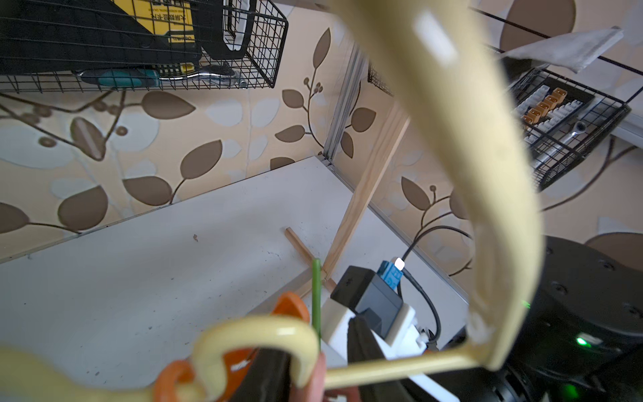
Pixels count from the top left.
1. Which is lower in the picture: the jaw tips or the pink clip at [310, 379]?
The pink clip at [310, 379] is lower in the picture.
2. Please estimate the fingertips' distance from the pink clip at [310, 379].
Looks like 2.7 cm.
